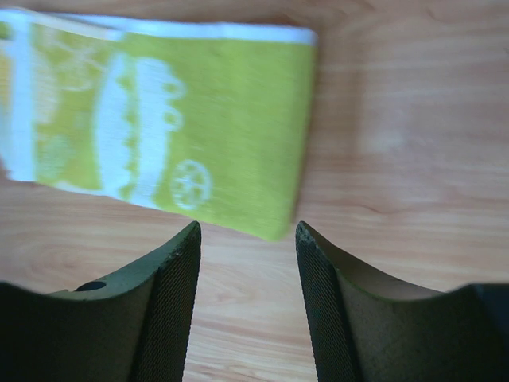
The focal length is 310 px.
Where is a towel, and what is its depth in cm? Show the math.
Location: (173, 117)
Edge pixels: (146, 206), (158, 21)
Size in the image = sqrt((158 - 146)^2 + (206 - 21)^2) = 185 px
Actual size ≈ 12.3 cm
Distance from the camera = focal length * actual size / size in the image = 310 * 12.3 / 185 = 20.6 cm
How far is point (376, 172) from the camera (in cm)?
18.8
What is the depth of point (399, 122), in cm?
17.5
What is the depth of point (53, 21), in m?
0.200
